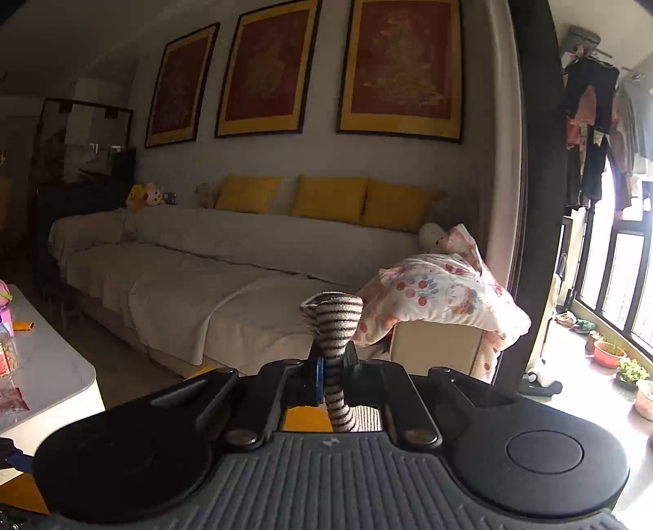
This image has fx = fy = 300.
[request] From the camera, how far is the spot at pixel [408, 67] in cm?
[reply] Around 134cm.
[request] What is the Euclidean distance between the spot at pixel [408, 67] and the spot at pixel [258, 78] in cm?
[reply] About 99cm, straight-line.
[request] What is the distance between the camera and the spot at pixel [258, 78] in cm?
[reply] That's 169cm.
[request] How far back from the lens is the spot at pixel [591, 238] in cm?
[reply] 261cm, roughly.
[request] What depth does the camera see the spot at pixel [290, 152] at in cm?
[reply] The depth is 170cm.
